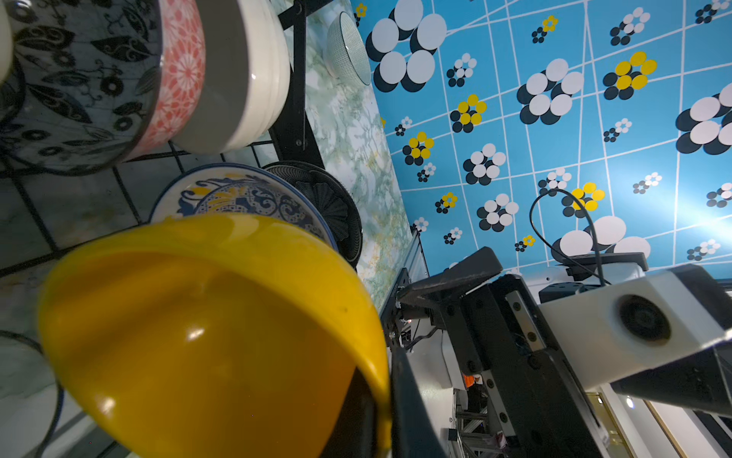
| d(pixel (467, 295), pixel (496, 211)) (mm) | 599 |
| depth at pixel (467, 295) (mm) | 209 |
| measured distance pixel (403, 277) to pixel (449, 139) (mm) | 386 |
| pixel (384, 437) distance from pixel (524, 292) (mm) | 170 |
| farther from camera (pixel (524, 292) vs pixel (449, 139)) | pixel (449, 139) |
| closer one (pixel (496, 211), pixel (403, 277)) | pixel (403, 277) |
